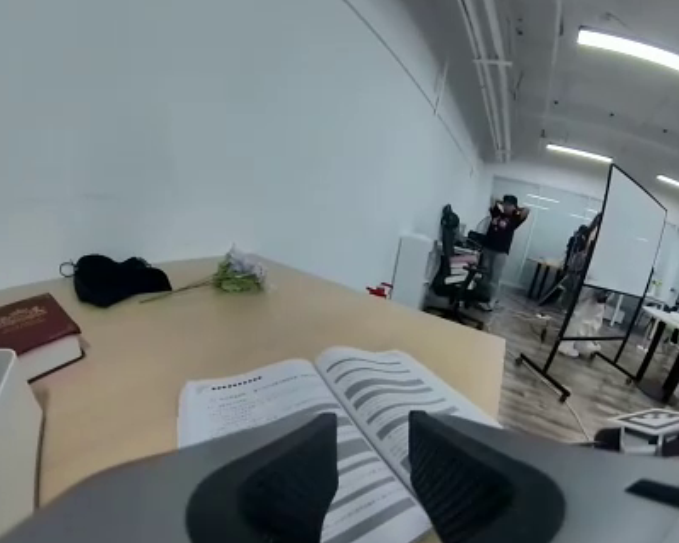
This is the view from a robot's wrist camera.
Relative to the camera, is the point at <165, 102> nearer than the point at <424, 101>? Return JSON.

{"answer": true}

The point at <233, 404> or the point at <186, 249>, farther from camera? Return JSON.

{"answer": "point at <186, 249>"}

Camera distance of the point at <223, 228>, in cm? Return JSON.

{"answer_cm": 99.5}

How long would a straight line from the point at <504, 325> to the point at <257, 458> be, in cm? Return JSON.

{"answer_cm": 338.6}

